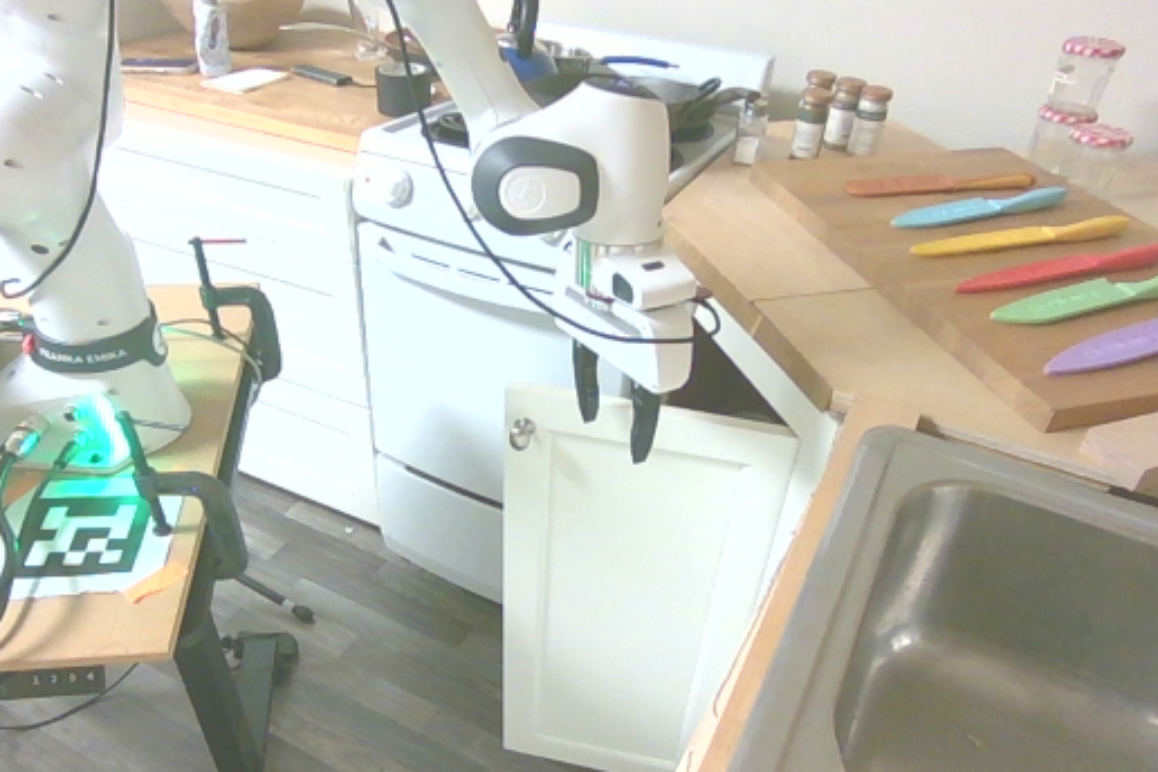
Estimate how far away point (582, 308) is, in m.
0.891
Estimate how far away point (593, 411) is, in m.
0.960
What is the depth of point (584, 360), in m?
0.930
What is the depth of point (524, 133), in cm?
74.2
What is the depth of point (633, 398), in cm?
85.8
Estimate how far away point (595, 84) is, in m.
0.742
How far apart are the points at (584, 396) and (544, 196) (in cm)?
25.9
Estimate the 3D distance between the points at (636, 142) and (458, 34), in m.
0.194
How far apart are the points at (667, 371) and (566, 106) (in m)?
0.243
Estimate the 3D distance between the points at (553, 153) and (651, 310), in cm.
15.8
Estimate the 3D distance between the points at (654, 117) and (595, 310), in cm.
19.6
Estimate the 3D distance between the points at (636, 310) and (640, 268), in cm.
3.8
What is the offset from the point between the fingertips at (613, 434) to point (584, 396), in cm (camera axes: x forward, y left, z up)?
1.5, 3.0, 4.1
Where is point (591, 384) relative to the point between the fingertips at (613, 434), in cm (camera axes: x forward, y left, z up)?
0.6, 2.3, 5.3
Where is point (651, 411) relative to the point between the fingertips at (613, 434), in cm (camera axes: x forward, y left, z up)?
-6.7, -3.2, 2.1
